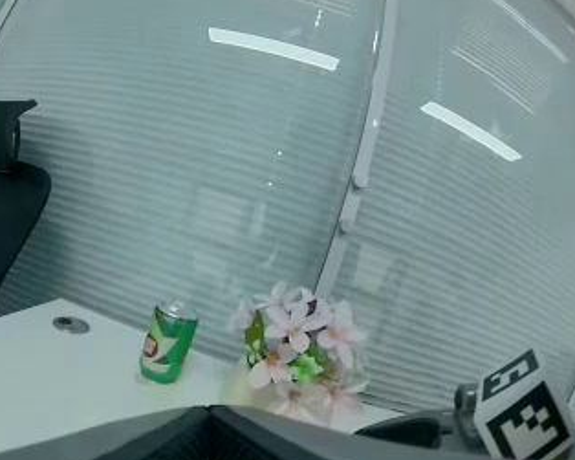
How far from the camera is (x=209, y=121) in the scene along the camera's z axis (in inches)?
22.90

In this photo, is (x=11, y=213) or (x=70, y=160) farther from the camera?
(x=70, y=160)

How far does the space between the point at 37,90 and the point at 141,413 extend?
812 mm

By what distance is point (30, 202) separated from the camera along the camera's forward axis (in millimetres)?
374

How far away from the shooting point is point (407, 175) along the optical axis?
0.643 m

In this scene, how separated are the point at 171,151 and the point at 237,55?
0.274 meters

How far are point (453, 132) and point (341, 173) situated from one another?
0.326 m

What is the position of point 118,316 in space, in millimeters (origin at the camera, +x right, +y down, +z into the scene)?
(-372, 188, 516)

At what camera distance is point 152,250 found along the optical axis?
544mm

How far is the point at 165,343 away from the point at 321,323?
0.663 feet

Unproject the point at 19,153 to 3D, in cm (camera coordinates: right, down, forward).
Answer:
(-65.8, -23.3, 49.5)

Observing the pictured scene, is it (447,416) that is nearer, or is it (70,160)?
(447,416)

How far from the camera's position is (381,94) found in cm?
63.0

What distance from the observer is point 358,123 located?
2.084ft

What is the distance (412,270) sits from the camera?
0.632m

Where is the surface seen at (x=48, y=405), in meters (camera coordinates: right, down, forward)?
(-0.238, 0.180, 0.178)

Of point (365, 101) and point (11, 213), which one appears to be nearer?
point (11, 213)

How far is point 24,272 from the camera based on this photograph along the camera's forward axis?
0.478 metres

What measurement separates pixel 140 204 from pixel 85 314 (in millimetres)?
263

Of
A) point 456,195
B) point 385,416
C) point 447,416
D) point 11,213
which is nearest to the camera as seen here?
point 447,416

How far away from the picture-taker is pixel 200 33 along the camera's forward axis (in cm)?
59.1

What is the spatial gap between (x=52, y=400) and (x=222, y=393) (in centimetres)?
23.2

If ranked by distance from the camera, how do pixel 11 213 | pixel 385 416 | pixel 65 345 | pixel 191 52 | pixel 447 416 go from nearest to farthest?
1. pixel 447 416
2. pixel 65 345
3. pixel 11 213
4. pixel 385 416
5. pixel 191 52
